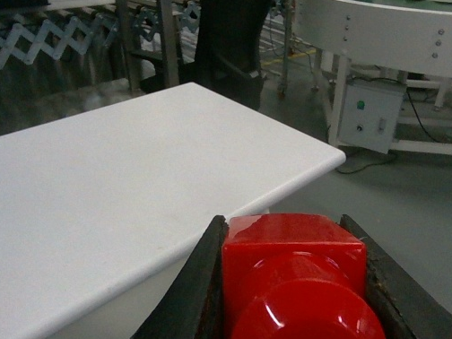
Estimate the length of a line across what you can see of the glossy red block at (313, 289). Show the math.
Actual size ~ 3.1 cm
Endpoints: (223, 289), (363, 289)
Size in the image = 363 - 223 = 140 px
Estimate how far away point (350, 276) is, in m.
0.080
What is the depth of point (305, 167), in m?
0.616
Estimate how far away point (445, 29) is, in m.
1.372
